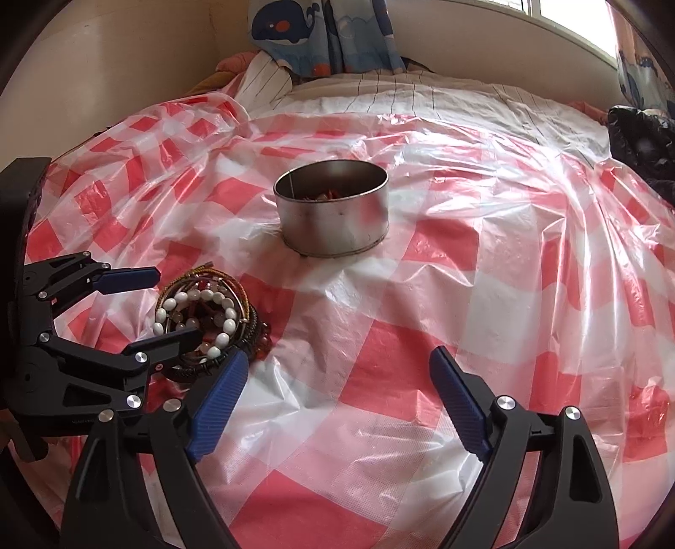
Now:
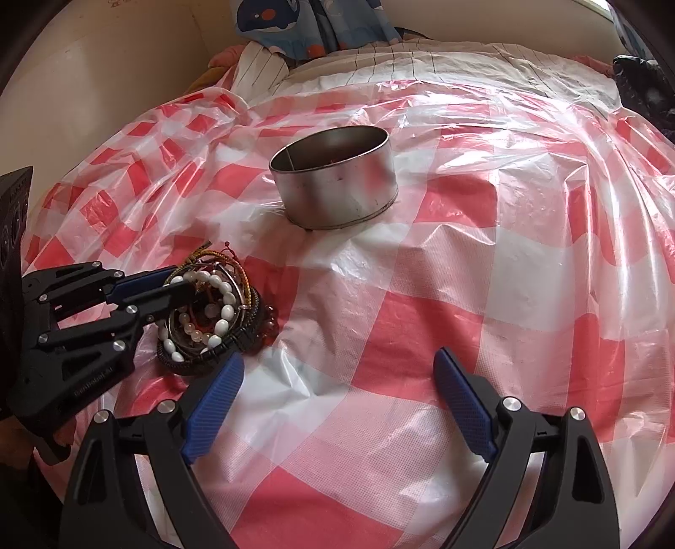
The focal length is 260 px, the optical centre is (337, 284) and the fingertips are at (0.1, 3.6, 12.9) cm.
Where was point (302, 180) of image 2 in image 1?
[305, 210]
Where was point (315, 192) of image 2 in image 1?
[315, 222]
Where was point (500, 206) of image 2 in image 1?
[481, 252]
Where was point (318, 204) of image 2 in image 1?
[316, 233]
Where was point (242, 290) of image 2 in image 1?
[240, 306]
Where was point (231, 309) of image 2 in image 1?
[233, 324]
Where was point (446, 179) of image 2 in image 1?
[434, 221]
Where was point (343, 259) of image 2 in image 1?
[336, 288]
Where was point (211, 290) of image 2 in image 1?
[211, 305]
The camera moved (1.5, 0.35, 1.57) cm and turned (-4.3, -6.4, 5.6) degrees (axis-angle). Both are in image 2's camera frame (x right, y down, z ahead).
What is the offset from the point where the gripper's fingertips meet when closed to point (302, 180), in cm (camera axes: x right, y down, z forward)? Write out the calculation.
Match in image 1: (305, 210)
Lens distortion: small
Corrected for the turn = (305, 210) rotated by (4.3, 6.4, -5.6) degrees = (326, 191)
Shift in x = 326 - 302 = 24 px
Pixels from centre = 326 - 337 = -11 px
Depth = (focal length * move right - pixels from centre * move ahead) / shift = (260 * 1.5 - (-11) * 1.57) / 24 = (390 - (-17.27)) / 24 = 407.27 / 24 = 17.0 cm
Right of the camera ~ -2.5 cm
Down from the camera ~ -7.2 cm
From the fingertips = (right, down, depth) - fingertips = (-2.5, -7.2, 17.0) - (0.1, 3.6, 12.9) = (-2.6, -10.8, 4.1) cm
If I closed now, would that point be between the fingertips? no
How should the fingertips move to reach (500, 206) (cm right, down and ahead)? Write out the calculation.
Match in image 1: (481, 252)
Lens distortion: too large to triangulate
Depth by eye ~ 13.8 cm
Right of the camera ~ 10.5 cm
Down from the camera ~ -5.0 cm
From the fingertips = (right, down, depth) - fingertips = (10.5, -5.0, 13.8) - (0.1, 3.6, 12.9) = (10.4, -8.6, 0.9) cm
If I closed now, would that point be between the fingertips? no
